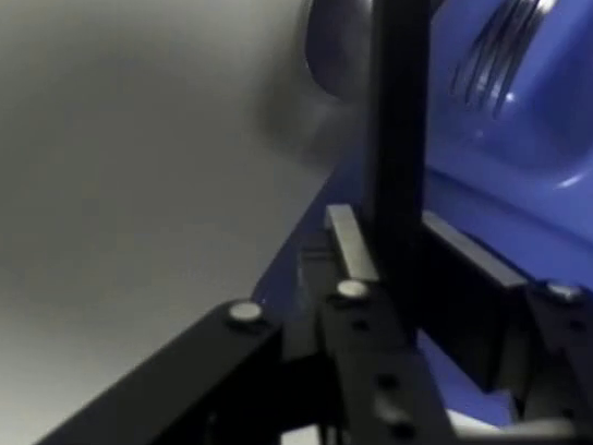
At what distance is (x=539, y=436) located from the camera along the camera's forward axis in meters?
0.096

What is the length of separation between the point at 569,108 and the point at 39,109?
184 mm

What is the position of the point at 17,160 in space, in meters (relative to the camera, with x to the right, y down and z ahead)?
(-0.103, -0.023, 0.269)

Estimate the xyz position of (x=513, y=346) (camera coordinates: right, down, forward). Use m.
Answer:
(0.036, 0.021, 0.131)

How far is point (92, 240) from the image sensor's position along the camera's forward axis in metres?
0.291

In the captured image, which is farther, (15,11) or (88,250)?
(88,250)

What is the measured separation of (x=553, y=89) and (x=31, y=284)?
212 millimetres

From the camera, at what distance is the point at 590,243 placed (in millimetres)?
265

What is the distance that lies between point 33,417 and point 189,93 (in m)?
0.171

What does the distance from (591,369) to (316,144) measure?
0.185 meters

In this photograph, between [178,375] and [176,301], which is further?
[176,301]

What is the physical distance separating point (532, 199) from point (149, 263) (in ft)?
0.482

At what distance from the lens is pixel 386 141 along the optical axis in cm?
15.0

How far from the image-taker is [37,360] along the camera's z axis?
31.8cm

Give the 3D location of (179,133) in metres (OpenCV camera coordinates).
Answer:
(-0.043, -0.033, 0.270)

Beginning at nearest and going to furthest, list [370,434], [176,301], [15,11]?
[370,434] < [15,11] < [176,301]

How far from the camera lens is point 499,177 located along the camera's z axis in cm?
24.8

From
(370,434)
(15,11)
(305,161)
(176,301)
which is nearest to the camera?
(370,434)

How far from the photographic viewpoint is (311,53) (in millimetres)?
249

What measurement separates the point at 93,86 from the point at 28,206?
0.187 ft

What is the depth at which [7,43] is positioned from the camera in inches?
9.65

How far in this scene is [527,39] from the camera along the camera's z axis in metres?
0.254

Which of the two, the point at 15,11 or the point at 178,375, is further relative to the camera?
the point at 15,11
